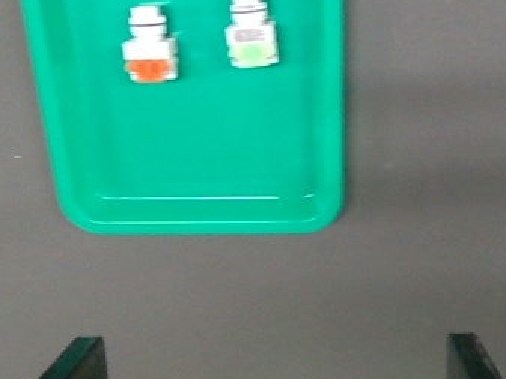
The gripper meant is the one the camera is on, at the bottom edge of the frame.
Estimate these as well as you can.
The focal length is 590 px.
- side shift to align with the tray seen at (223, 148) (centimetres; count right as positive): -8
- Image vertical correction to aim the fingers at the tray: up
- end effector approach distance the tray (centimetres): 39
